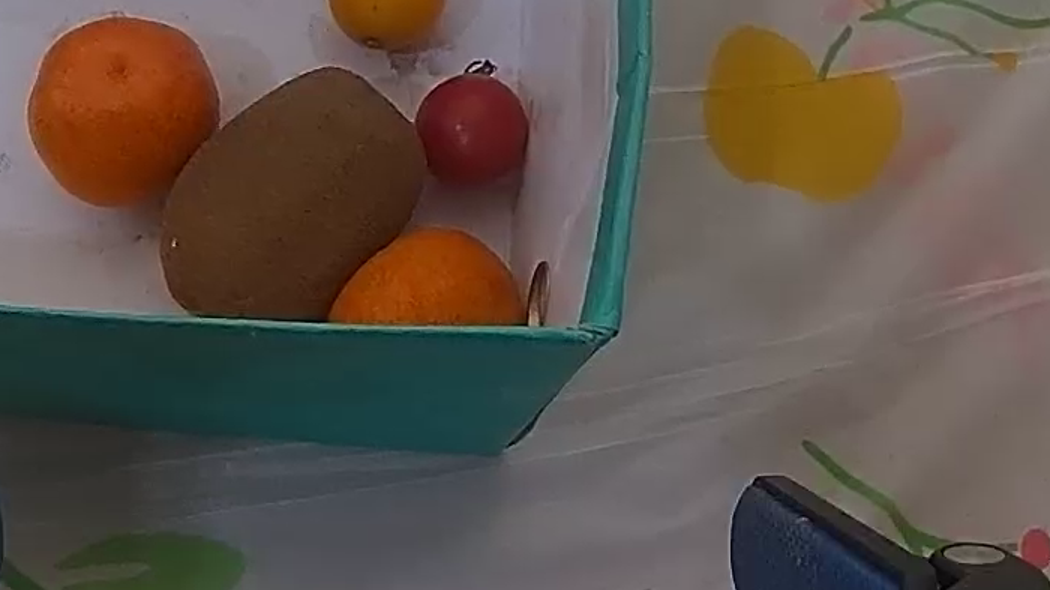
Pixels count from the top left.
To crop away whatever lies beyond the brown kiwi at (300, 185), on the side opposite the red cherry-like fruit at (476, 131), which edge of the image would you trim, right or left? -> left
For a viewer looking at a mirror reflection of this photo, which item sits on the right-hand side, the red cherry-like fruit at (476, 131) or the brown kiwi? -> the brown kiwi
Taking horizontal pixel position as a number rising toward the right, does the round orange at (125, 96) score lower than the small orange fruit at (434, 272)? -> yes
After a left-right flip of the picture, where would the small orange fruit at (434, 272) sit relative to the round orange at (125, 96): right or left? -> left
